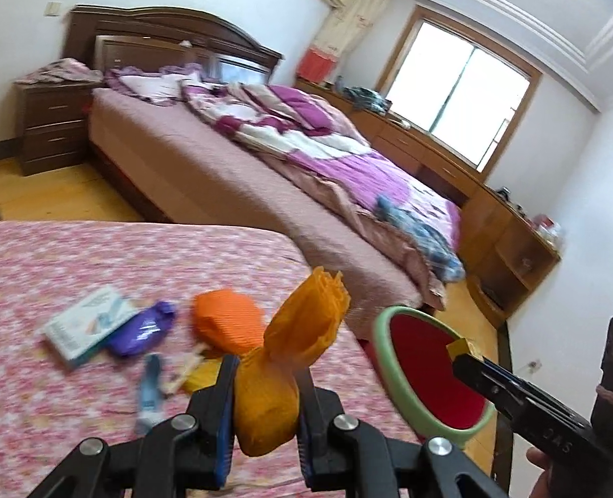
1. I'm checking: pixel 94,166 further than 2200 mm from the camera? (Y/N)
N
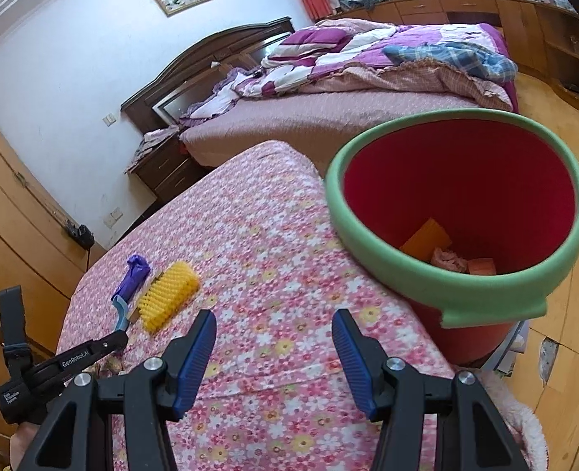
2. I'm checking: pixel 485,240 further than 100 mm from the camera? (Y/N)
Y
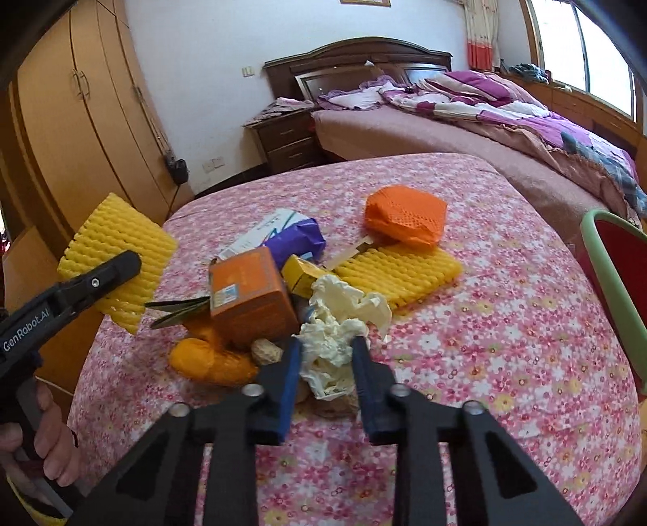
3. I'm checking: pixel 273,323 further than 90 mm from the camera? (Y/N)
Y
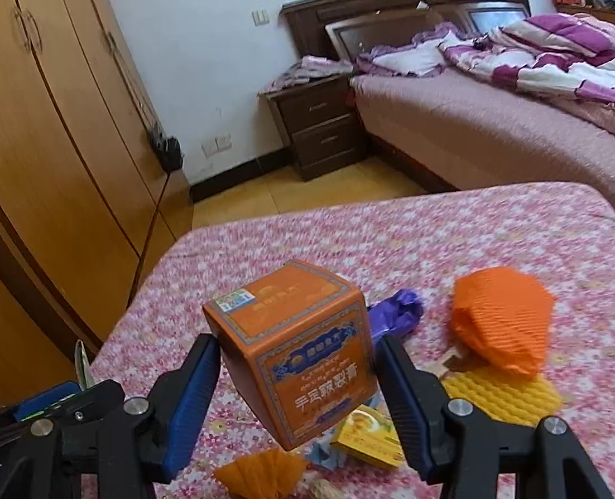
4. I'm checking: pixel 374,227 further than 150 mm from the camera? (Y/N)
Y
